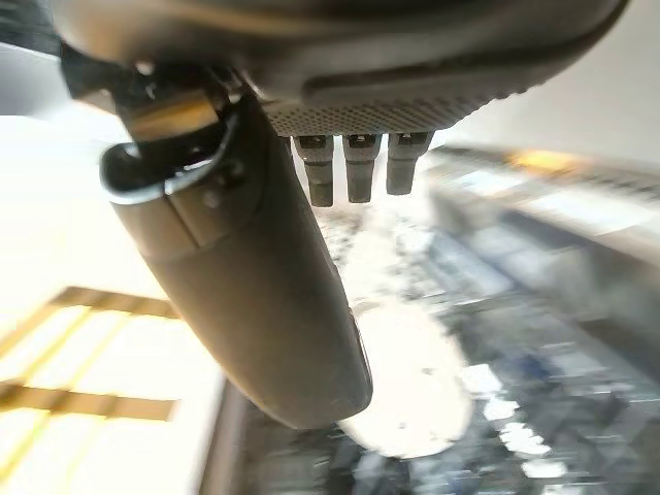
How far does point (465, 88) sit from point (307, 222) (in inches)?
1.57

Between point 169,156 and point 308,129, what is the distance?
0.132 feet

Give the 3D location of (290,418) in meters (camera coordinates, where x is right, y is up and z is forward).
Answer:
(-0.011, -0.046, 0.089)

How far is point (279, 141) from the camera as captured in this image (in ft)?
0.195

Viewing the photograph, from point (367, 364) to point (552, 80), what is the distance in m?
0.343

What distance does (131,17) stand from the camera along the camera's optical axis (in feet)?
0.132

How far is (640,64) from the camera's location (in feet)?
0.737

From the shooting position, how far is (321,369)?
0.262 ft

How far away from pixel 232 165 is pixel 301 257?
0.022 metres

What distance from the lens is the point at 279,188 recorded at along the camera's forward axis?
56mm

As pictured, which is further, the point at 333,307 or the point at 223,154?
the point at 333,307

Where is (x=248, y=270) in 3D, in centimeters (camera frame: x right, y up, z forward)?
(-1.5, -0.2, 5.7)

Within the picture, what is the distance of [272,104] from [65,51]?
32 mm

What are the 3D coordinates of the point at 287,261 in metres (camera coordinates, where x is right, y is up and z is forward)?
(-0.008, -0.001, 0.061)

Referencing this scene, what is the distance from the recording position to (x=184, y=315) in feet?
0.212

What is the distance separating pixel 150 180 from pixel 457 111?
66 millimetres

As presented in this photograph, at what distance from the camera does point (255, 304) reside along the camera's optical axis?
6.2 centimetres

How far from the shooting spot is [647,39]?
0.216 metres

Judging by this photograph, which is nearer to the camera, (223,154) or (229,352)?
(223,154)

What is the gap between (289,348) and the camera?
0.234ft

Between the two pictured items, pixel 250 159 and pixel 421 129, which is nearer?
pixel 250 159
